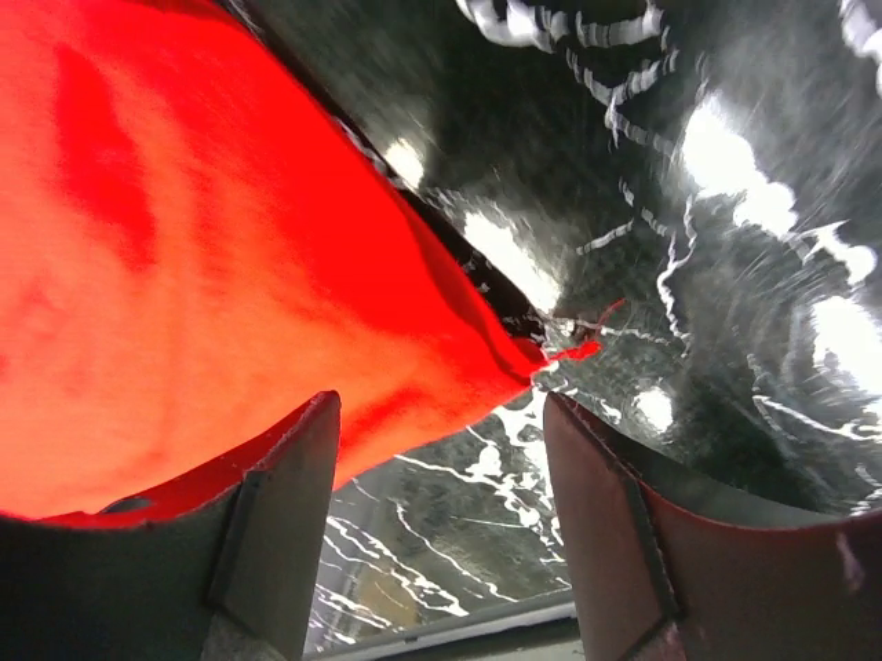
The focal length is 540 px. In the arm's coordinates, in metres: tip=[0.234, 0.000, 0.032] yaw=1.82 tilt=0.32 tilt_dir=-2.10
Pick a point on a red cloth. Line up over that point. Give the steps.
Red cloth: at (212, 265)
Going straight down, the gripper lands at: (457, 357)
Error right in the picture ≈ -0.074 m
Error up in the picture ≈ 0.025 m
Picture right, in the arm's axes = (cos(yaw), sin(yaw)) = (cos(1.82), sin(1.82)) = (-0.247, 0.969)
Picture up, in the arm's axes = (-sin(yaw), cos(yaw)) = (-0.969, -0.247)
Move = error right * picture right + error up * picture up = -0.074 * (-0.247, 0.969) + 0.025 * (-0.969, -0.247) = (-0.006, -0.078) m
Goal = tip + move = (0.234, 0.000) + (-0.006, -0.078) = (0.228, -0.078) m
Length of the move = sqrt((-0.006)^2 + (-0.078)^2) = 0.078 m
Lined up before the move (within 0.02 m)? 0.078 >= 0.02, so no
